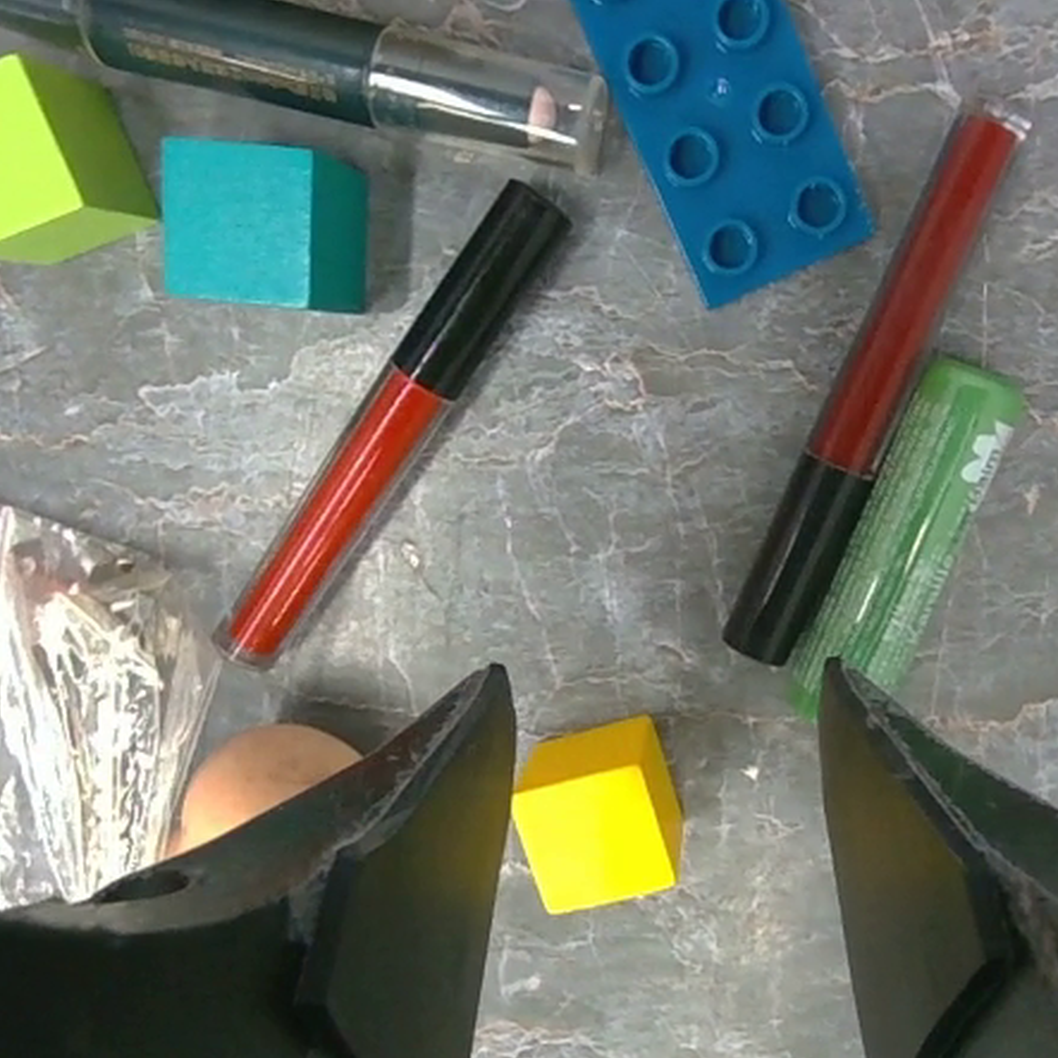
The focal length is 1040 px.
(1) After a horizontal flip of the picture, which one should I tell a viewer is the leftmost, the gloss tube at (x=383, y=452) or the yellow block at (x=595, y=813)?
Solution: the yellow block
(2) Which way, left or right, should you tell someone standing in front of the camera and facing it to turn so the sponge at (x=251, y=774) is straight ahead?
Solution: right
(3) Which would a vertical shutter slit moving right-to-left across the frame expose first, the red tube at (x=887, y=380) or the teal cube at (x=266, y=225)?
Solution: the red tube
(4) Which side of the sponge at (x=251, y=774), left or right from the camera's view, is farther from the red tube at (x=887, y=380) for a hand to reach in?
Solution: left
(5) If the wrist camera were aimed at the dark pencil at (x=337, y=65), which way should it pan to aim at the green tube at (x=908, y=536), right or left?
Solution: right
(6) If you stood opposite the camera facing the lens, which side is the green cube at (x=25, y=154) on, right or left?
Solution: right
